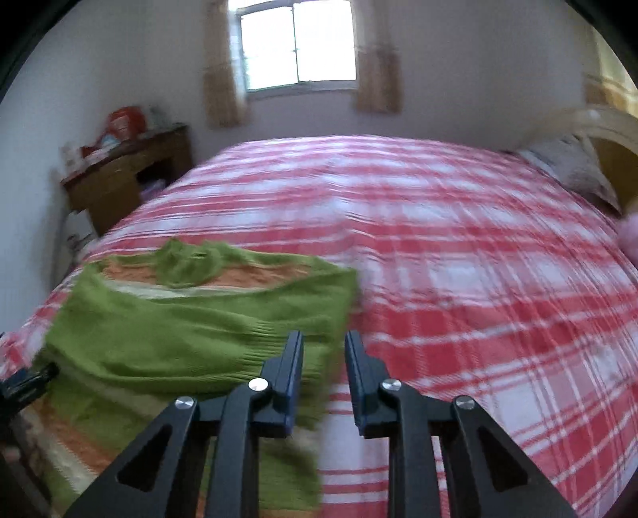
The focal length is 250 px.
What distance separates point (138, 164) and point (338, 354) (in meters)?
1.958

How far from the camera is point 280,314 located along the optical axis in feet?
0.706

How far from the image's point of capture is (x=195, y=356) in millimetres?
174

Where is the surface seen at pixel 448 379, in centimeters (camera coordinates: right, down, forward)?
(10.3, 8.6, 16.7)

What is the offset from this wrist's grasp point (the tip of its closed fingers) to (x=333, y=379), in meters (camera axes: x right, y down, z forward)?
(0.008, 0.046, 0.050)

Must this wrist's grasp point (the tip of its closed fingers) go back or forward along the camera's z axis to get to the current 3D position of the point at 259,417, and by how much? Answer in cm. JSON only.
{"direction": "back", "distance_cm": 6.2}

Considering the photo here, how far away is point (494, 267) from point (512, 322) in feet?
0.308

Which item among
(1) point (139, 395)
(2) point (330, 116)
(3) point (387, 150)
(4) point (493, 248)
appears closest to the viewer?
(1) point (139, 395)

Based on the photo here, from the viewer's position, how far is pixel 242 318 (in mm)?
212

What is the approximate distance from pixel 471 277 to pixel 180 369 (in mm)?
317

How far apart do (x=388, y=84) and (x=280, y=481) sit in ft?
6.954

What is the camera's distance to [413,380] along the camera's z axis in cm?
17.1

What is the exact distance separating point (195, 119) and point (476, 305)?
8.184 feet

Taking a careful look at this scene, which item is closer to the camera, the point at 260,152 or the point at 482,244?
the point at 482,244

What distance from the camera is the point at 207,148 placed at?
1.912 metres

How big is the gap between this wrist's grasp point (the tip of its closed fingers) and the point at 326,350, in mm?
59

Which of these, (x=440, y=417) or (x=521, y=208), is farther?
(x=521, y=208)

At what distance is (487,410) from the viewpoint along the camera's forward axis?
13.8 centimetres

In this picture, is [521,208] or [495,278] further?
[521,208]

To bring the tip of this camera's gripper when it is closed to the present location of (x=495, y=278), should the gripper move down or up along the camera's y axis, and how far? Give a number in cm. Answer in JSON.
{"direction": "up", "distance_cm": 3.1}

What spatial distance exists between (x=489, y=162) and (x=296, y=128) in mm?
1595

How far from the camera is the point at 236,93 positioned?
1.523m

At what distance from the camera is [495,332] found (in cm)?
19.4

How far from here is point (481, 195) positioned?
0.452 m

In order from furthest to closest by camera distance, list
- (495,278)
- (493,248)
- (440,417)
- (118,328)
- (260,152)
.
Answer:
(260,152)
(493,248)
(495,278)
(118,328)
(440,417)

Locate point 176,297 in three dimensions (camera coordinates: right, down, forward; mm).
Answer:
(-170, 27, 252)

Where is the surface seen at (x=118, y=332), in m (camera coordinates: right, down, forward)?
(-0.225, 0.064, 0.196)
